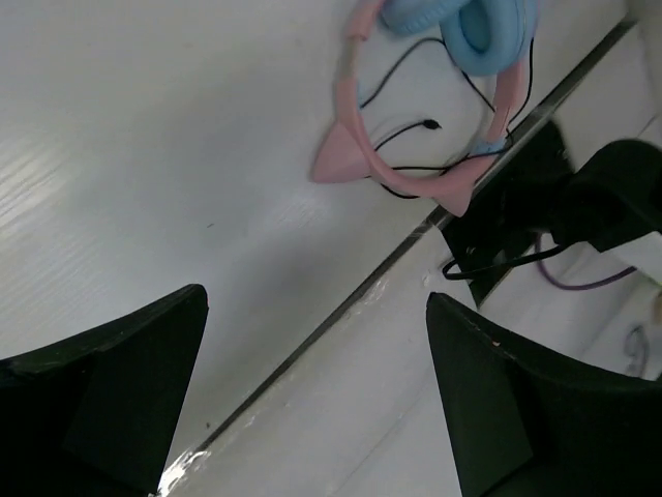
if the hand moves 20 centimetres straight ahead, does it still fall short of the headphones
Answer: yes
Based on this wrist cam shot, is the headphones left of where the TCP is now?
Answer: no
